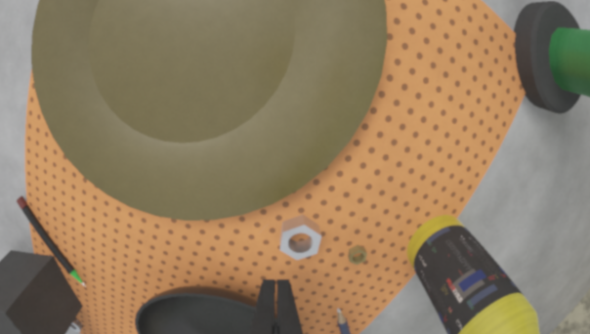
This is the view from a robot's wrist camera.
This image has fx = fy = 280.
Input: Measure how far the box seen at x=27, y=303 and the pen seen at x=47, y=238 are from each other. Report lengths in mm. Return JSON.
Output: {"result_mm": 67}
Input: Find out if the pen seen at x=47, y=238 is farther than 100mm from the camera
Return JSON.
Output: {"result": true}
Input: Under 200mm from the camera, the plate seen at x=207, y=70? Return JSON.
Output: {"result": true}
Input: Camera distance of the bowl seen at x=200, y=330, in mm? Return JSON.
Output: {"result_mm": 226}
